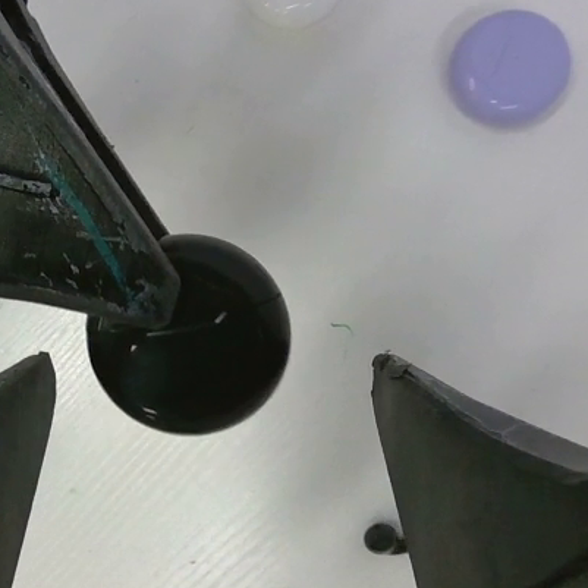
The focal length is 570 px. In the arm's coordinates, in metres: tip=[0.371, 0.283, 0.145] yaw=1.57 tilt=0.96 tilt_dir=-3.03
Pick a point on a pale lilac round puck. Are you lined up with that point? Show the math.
Pale lilac round puck: at (511, 60)
Going straight down, the gripper lands at: (212, 365)
Error right in the image ≈ 0.111 m
Error up in the image ≈ 0.124 m
Image right, in the arm's axes = (cos(yaw), sin(yaw)) = (cos(1.57), sin(1.57)) = (0.001, 1.000)
Image up, in the arm's axes = (-sin(yaw), cos(yaw)) = (-1.000, 0.001)
Move = error right * image right + error up * image up = 0.111 * (0.001, 1.000) + 0.124 * (-1.000, 0.001) = (-0.124, 0.111) m
Target = tip + move = (0.371, 0.283) + (-0.124, 0.111) = (0.247, 0.394) m
Length of the move = sqrt((-0.124)^2 + 0.111^2) = 0.166 m
Lined up (within 0.02 m)? 0.166 >= 0.02, so no
